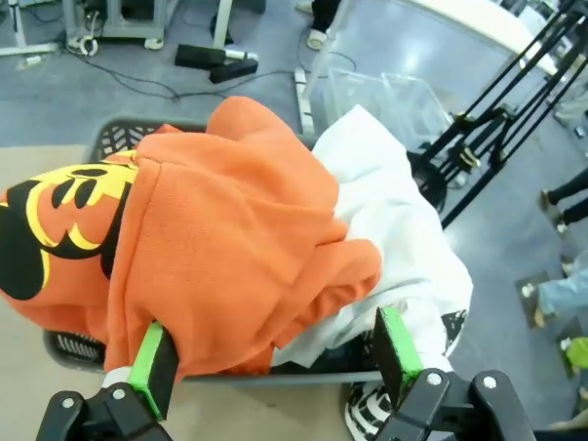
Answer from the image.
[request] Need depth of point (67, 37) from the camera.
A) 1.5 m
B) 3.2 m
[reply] A
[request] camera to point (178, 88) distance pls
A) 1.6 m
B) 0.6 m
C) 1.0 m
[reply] A
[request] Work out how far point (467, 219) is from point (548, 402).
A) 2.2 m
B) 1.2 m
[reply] B
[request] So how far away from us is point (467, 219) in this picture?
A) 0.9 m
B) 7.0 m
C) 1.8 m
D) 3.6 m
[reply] C
